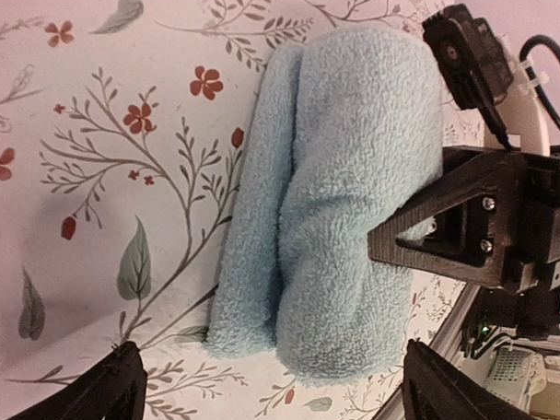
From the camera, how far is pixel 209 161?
132mm

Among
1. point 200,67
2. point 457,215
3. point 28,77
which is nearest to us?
point 28,77

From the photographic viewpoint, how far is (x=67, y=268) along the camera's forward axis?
0.09 metres

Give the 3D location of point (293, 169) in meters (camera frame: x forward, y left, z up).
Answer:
(0.147, -0.006, 0.019)

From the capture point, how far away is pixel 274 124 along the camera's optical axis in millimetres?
141

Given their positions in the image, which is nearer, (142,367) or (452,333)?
(142,367)

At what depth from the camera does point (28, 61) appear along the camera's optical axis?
8.0 centimetres

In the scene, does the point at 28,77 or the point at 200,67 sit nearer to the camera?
the point at 28,77

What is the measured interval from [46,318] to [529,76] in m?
0.23

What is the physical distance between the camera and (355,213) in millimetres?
118

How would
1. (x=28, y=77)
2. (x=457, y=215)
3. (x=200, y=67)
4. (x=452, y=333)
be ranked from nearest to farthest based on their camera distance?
(x=28, y=77), (x=200, y=67), (x=457, y=215), (x=452, y=333)

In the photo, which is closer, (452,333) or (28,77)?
(28,77)

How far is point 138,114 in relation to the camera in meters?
0.11

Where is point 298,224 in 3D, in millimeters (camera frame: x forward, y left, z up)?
(128, -8, -6)

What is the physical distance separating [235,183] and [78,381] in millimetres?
102

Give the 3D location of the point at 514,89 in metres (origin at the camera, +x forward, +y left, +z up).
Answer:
(0.123, -0.122, 0.061)

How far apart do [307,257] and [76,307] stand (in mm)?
92

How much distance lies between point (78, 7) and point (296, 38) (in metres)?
0.12

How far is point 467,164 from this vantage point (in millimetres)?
132

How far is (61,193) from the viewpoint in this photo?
0.305 ft

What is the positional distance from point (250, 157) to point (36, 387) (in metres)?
0.13

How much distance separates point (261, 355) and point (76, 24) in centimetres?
17.5

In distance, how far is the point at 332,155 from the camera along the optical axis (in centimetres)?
12.0
